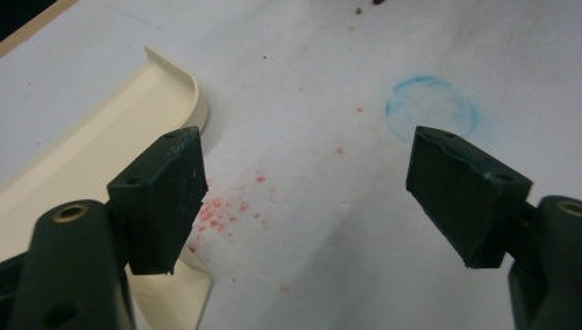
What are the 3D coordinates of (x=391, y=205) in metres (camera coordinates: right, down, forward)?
(0.048, 0.019, 0.141)

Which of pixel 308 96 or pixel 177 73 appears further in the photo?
pixel 177 73

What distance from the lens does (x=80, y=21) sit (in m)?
0.31

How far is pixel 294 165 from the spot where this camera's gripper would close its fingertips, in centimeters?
5.6

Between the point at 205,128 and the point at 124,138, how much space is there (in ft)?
0.20

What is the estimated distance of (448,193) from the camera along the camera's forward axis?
87 millimetres

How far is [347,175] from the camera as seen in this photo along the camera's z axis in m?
0.15

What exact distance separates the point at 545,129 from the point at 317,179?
0.11m

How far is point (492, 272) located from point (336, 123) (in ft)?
0.33

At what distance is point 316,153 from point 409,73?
2.96 inches

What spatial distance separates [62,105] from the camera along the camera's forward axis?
0.24 meters

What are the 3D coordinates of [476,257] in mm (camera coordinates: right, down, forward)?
(49, 24, 78)

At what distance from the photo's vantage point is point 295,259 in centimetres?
13.9

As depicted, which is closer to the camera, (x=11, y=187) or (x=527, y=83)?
(x=527, y=83)

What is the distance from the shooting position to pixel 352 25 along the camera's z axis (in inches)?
8.20

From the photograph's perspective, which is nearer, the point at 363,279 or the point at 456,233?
the point at 456,233

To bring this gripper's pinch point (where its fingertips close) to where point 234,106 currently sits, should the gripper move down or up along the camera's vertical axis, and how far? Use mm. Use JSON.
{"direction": "up", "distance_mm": 34}

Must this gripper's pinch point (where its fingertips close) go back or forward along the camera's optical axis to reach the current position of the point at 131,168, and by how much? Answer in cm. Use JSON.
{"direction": "back", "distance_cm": 2.7}

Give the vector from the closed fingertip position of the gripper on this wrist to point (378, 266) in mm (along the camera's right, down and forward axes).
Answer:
(33, 48, 22)

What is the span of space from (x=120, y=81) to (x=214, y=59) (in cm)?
8.4

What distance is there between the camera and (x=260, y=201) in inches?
6.22

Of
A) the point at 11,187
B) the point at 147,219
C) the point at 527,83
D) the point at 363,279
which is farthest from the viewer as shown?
the point at 11,187

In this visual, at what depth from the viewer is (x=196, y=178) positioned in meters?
0.10

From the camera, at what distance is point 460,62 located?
0.17 m

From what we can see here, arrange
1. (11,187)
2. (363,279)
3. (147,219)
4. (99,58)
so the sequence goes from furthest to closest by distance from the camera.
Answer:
(99,58), (11,187), (363,279), (147,219)

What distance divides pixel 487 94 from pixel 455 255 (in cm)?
9.0

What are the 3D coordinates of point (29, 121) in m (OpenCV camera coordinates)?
(-0.215, -0.036, 0.243)
